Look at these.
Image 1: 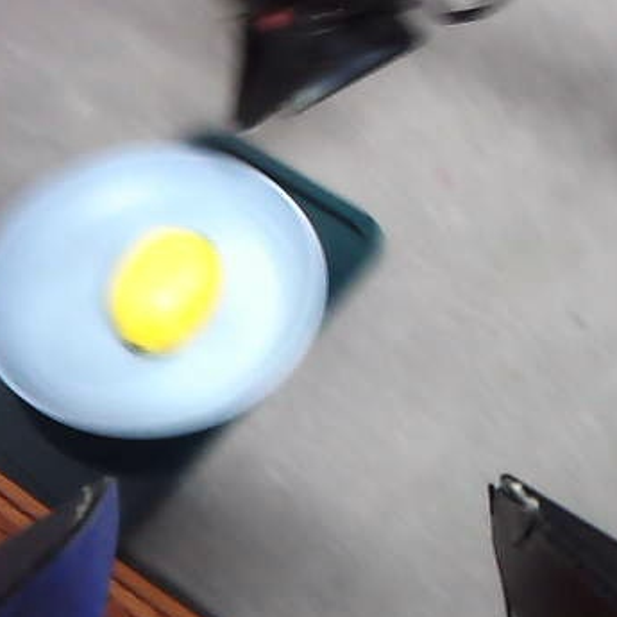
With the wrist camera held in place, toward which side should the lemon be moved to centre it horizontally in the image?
right
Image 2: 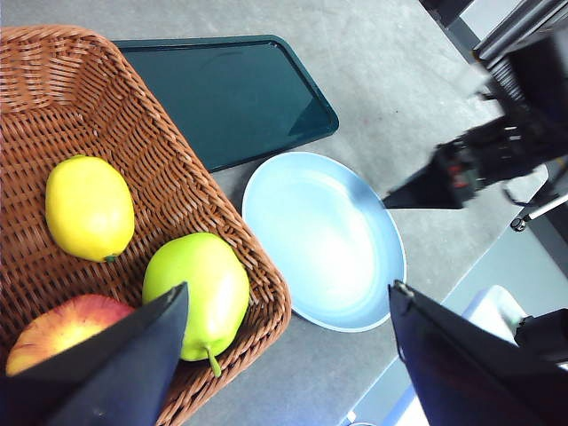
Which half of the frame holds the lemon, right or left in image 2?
left
